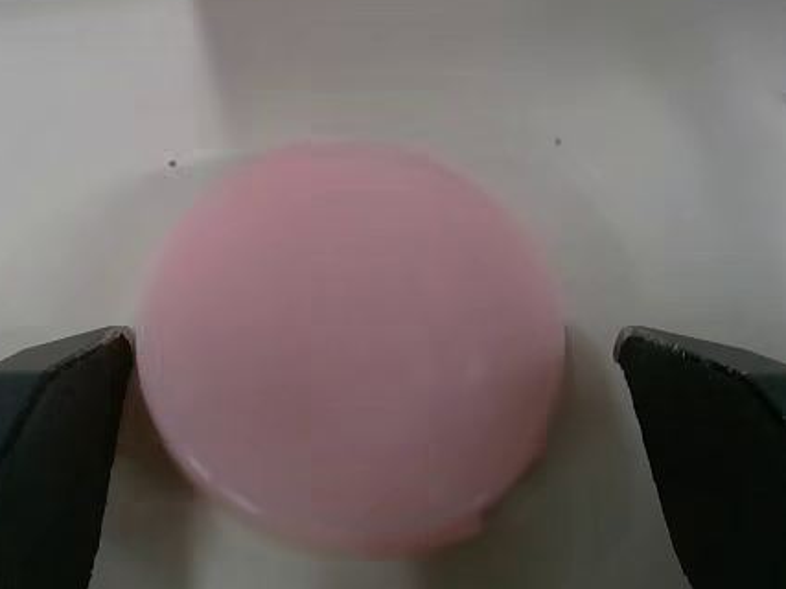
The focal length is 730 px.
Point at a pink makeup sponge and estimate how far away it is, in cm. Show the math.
Location: (354, 334)
Edges: (148, 291), (555, 401)
Size in pixels = sqrt((555 - 148)^2 + (401 - 291)^2) = 422 px
Real size ≈ 5.4 cm
Depth = focal length * real size / size in pixels = 730 * 5.4 / 422 = 9.3 cm
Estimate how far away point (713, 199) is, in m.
0.115
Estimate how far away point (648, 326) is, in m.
0.104
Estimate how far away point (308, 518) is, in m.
0.083
